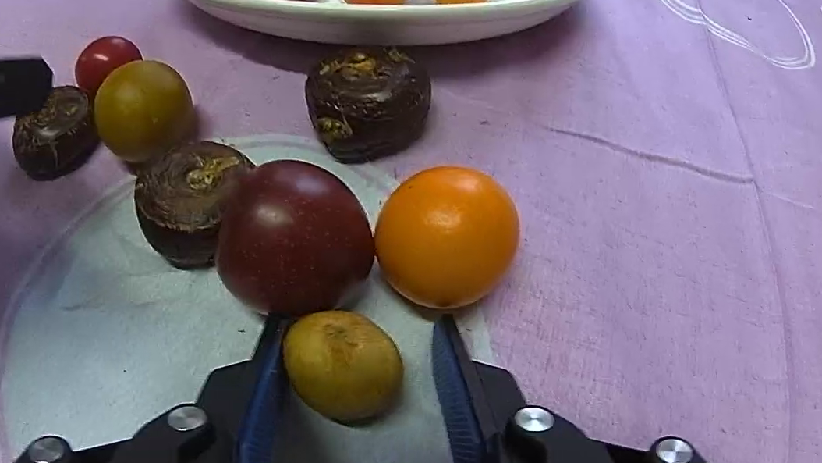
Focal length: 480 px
**Question:** Making a two-panel strip of the dark red fruit located at (296, 236) and the red tomato located at (106, 54) arranged as they are in the photo, which panel goes on the right, the red tomato located at (106, 54) or the dark red fruit located at (296, 236)?
Options: the dark red fruit | the red tomato
**Answer:** the dark red fruit

**Question:** If you set aside whichever of the dark red fruit located at (296, 236) and the red tomato located at (106, 54) is farther from the camera, is the red tomato located at (106, 54) what remains?
Options: no | yes
**Answer:** no

**Question:** Is `depth(the red tomato located at (106, 54)) - depth(the dark red fruit located at (296, 236))` negative or positive?
Options: negative | positive
**Answer:** positive

**Question:** Imagine wiping the image blank with a sideways stroke beginning at the right border. Does the purple cloth located at (747, 268) vanish ahead of the centre point?
Options: yes | no
**Answer:** yes

**Question:** Printing this photo line by line beginning at the top, would the dark red fruit located at (296, 236) start printing earlier than the red tomato located at (106, 54)?
Options: no | yes
**Answer:** no

**Question:** Does moving the red tomato located at (106, 54) a short way to the left in the image take it farther from the dark red fruit located at (296, 236)?
Options: yes | no
**Answer:** yes

